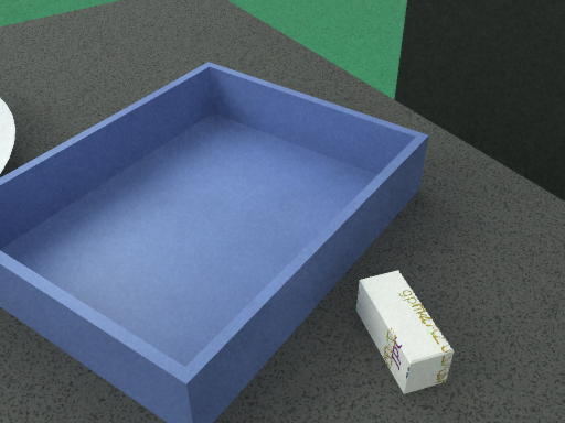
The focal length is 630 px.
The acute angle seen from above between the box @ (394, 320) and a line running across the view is 71 deg.
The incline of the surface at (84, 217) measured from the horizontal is 0 deg.
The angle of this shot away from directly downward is 51 deg.
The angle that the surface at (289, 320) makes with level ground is 90 deg.
